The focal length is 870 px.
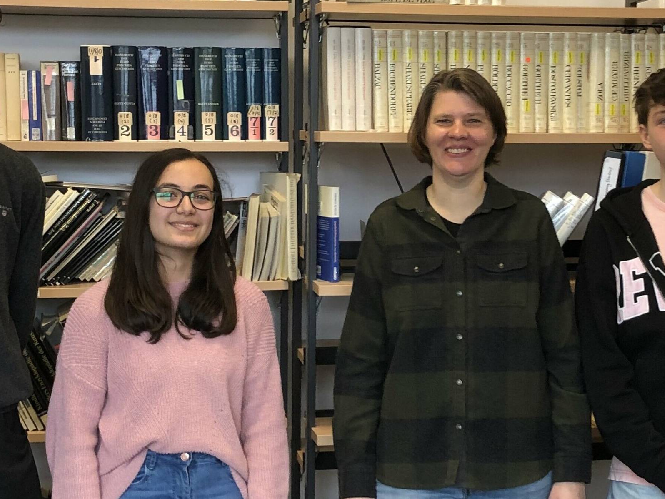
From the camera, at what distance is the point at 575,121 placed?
243 cm

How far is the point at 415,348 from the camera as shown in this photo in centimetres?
173

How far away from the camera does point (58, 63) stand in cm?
236

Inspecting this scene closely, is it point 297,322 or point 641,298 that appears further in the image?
point 297,322

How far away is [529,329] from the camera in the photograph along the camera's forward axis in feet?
5.67

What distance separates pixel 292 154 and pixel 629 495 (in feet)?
4.65

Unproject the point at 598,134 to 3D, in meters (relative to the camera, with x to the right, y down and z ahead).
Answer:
(0.72, -0.31, 2.41)

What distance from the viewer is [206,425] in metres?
1.55

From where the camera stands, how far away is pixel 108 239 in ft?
7.89

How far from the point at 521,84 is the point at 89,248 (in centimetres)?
127

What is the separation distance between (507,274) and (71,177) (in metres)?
1.48

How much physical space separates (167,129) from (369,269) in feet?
2.96

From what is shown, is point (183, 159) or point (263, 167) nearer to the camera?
point (183, 159)

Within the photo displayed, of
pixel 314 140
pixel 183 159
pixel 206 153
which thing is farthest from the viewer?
pixel 206 153

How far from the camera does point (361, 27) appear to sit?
7.64 feet

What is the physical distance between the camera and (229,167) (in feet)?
8.90

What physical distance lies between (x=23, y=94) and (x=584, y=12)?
1516 mm

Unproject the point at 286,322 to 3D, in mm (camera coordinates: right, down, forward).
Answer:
(-143, 225, 2711)

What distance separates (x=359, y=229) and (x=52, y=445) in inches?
54.8

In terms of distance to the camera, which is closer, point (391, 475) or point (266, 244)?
point (391, 475)

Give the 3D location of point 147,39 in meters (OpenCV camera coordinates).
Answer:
(-0.56, -0.63, 2.62)

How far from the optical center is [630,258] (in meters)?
1.77

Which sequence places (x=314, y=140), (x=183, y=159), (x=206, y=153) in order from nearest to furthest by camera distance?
1. (x=183, y=159)
2. (x=314, y=140)
3. (x=206, y=153)
